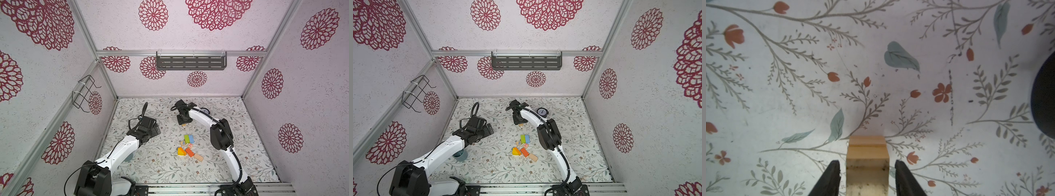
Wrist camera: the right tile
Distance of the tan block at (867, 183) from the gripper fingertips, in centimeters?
0.8 cm
